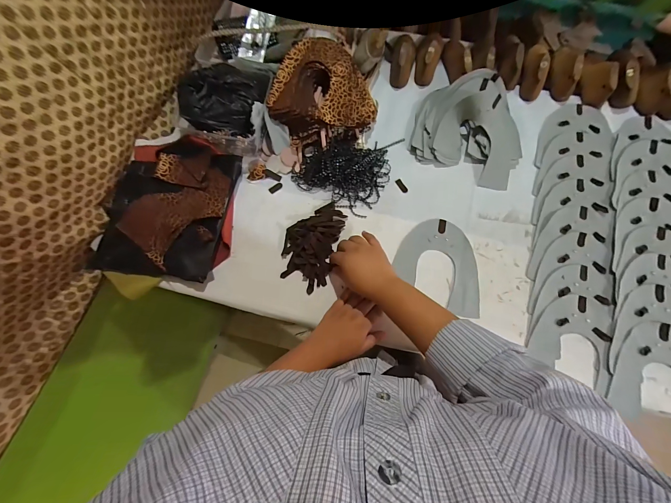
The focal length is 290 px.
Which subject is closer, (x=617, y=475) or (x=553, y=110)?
(x=617, y=475)

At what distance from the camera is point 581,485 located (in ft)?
0.48

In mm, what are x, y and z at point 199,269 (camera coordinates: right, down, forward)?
(-224, 30, 473)

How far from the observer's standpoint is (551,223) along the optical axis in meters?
0.51

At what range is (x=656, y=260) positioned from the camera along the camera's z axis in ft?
1.58

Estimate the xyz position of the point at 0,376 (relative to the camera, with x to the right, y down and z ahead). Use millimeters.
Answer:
(-529, 196, 452)

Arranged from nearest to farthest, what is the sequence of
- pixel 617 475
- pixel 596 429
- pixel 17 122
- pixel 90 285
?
pixel 617 475 < pixel 596 429 < pixel 17 122 < pixel 90 285

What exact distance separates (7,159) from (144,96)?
0.860ft

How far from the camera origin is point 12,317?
444mm

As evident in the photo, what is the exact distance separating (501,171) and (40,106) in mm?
724

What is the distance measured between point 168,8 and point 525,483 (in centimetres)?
78.6

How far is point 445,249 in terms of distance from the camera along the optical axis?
0.50 meters

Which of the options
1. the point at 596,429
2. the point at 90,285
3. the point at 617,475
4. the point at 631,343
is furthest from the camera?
the point at 90,285

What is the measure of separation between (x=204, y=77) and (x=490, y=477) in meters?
0.61

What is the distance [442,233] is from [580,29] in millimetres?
902

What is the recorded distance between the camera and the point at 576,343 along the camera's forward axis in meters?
0.46

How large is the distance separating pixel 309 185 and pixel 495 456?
471 millimetres

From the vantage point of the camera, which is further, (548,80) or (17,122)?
(548,80)

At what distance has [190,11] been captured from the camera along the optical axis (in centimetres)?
58.3

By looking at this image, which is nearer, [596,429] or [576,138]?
[596,429]

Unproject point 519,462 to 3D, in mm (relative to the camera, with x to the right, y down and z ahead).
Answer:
(100, 115, 156)

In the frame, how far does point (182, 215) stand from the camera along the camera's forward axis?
504mm

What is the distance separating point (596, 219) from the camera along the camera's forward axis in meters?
0.51
